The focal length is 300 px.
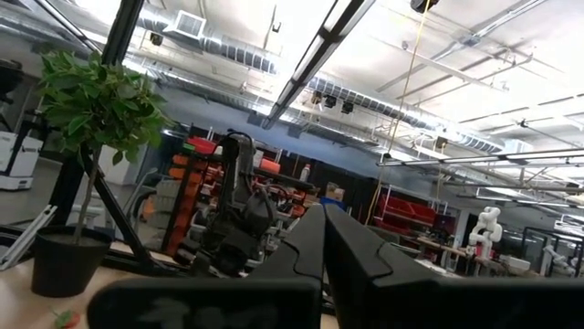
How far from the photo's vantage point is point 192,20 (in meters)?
3.489

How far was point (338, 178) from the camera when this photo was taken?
4.842m

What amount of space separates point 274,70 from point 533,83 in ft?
9.822

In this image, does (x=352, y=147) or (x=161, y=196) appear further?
(x=352, y=147)

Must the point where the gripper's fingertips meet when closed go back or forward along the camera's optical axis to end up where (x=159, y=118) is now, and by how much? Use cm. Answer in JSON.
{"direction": "forward", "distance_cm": 44.0}

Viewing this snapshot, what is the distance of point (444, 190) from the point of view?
5.221 meters

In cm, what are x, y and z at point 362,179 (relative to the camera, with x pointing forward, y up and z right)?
(489.4, -22.6, 115.6)

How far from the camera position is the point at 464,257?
3275 mm

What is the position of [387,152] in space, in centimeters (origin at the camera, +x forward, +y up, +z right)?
(516.0, 24.0, 165.1)

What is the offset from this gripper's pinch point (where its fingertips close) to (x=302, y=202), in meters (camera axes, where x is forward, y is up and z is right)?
(2.293, -0.277, 0.067)

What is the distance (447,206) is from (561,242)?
1.650m

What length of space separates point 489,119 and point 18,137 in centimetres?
617.3

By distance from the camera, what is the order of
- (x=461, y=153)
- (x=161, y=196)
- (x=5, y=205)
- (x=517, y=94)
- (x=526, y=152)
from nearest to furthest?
(x=161, y=196) < (x=5, y=205) < (x=517, y=94) < (x=526, y=152) < (x=461, y=153)

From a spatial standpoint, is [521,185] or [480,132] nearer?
[480,132]

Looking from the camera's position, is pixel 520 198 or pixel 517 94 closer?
pixel 517 94

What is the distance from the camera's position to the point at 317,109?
498.0 cm

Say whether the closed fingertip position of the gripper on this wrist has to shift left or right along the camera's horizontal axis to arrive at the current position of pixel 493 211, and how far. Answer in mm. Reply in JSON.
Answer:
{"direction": "right", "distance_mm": 2152}

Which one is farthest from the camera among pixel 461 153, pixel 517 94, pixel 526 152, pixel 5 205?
pixel 461 153

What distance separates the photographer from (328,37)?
2.400 metres

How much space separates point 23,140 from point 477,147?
6214mm

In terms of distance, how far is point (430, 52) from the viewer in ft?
10.581

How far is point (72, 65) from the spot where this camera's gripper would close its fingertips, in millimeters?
536

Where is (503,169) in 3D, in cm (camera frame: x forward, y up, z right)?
(515.7, -6.4, 370.7)

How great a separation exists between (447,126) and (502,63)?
1.316 metres

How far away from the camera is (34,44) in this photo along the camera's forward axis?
4349 millimetres

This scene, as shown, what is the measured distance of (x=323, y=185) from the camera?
477.2 cm

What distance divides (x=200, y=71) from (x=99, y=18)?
1.483m
